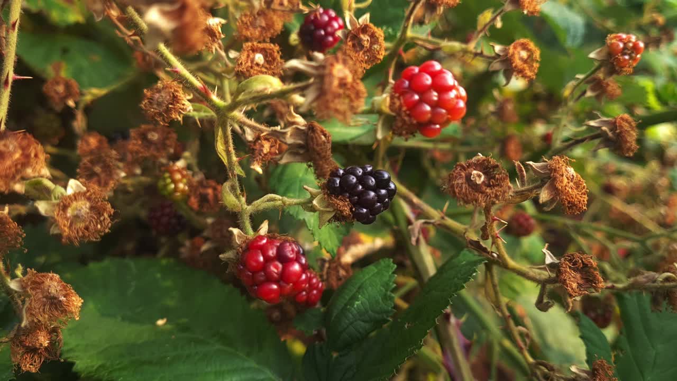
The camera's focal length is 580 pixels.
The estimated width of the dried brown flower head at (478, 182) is 1.4 centimetres.
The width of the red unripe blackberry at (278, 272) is 1.4 centimetres.
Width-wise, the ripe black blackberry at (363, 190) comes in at 1.5 centimetres.
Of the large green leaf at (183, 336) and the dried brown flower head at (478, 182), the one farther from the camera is the large green leaf.
